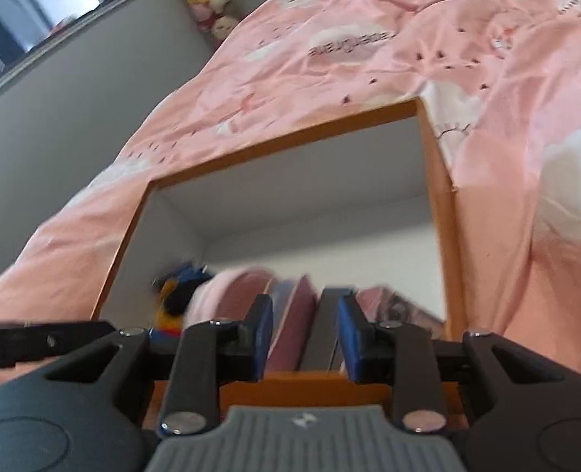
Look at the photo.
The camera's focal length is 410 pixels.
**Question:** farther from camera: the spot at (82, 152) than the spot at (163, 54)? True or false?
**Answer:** False

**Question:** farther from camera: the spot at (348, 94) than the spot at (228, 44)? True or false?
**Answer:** False

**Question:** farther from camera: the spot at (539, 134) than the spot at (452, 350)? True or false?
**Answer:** True

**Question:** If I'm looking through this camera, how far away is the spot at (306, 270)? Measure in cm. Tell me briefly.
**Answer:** The z-distance from the camera to the spot at (306, 270) is 40.1 centimetres.

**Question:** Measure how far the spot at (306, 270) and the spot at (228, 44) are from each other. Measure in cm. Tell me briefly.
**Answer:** From the spot at (306, 270) to the spot at (228, 44) it is 92.5 centimetres.

